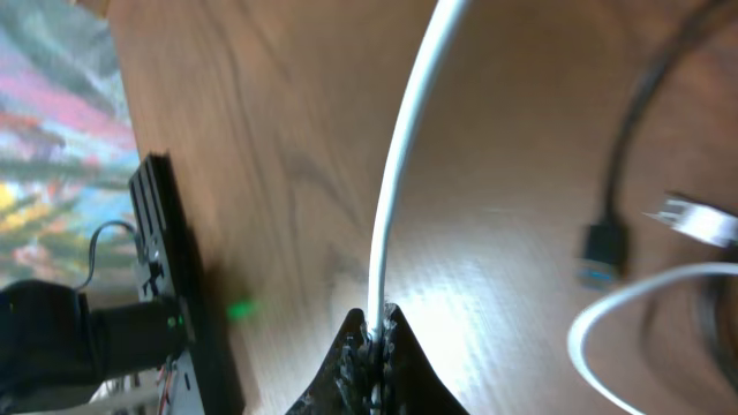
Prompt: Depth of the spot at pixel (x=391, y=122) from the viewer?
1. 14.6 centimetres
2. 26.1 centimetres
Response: 2. 26.1 centimetres

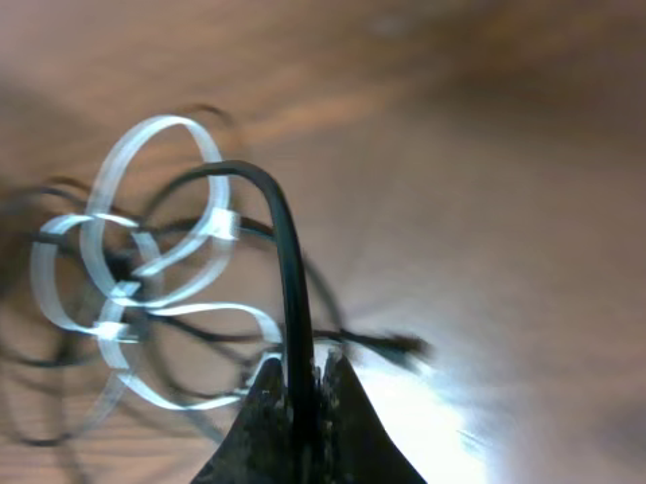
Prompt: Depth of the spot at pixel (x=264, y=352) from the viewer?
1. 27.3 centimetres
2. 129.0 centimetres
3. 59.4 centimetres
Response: 1. 27.3 centimetres

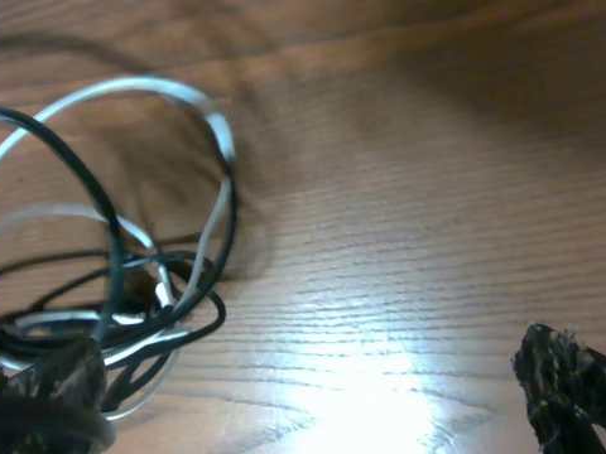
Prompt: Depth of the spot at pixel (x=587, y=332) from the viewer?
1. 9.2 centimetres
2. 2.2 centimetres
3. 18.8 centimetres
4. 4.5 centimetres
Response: 3. 18.8 centimetres

